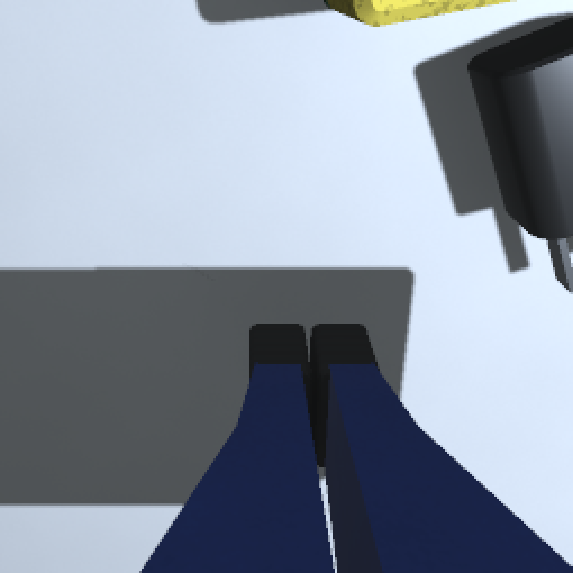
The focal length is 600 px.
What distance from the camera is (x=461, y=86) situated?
11.8 centimetres

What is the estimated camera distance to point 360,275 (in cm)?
13.7

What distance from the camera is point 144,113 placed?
116 mm

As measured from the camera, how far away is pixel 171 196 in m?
0.126
